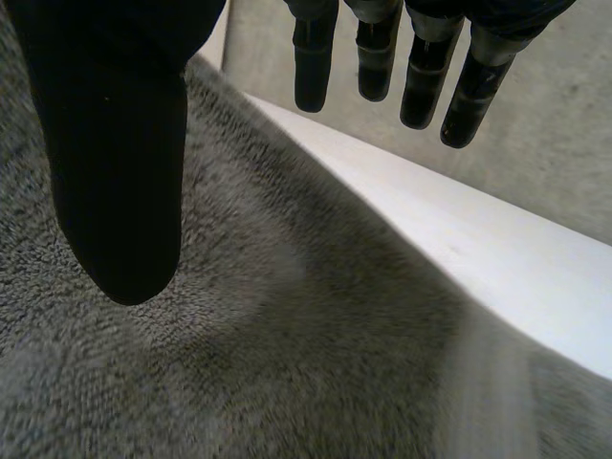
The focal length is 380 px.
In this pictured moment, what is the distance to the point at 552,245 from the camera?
397 mm

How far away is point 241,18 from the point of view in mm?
797

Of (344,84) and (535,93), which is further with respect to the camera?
(344,84)

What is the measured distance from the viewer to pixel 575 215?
1.503 ft

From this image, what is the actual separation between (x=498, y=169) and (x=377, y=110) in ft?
0.698

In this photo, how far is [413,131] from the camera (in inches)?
22.94

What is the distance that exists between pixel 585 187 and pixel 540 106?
113 millimetres

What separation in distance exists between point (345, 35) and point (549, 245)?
45.8 centimetres

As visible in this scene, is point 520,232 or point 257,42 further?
point 257,42

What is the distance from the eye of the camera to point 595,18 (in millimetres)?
416

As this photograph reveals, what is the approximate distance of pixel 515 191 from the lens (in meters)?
0.499

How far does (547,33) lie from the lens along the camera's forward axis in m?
0.446

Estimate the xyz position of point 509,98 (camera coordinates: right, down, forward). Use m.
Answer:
(0.269, -0.167, 0.487)

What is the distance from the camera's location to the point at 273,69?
29.95 inches

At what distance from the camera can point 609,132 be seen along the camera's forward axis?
1.390ft

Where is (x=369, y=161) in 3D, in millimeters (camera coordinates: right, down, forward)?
(96, -94, 543)

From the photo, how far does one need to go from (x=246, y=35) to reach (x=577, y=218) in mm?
692

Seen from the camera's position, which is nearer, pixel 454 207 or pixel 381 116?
pixel 454 207

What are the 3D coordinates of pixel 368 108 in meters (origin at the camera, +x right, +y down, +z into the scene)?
(0.110, -0.197, 0.628)

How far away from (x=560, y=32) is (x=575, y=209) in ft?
0.692

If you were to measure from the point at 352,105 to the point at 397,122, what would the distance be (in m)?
0.094
